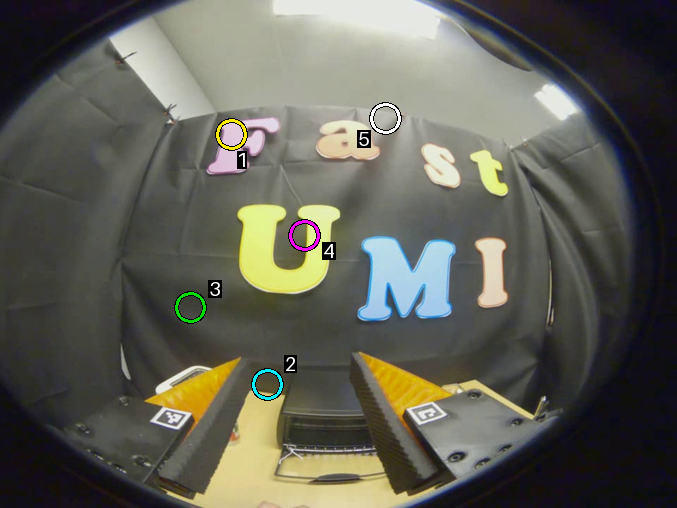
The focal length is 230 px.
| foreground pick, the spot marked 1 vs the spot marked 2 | The spot marked 2. |
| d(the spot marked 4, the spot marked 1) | 25.4 inches. |
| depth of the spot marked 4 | 29.5 inches. |
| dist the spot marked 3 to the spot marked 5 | 47.8 inches. |
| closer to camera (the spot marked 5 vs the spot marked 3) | The spot marked 3. |
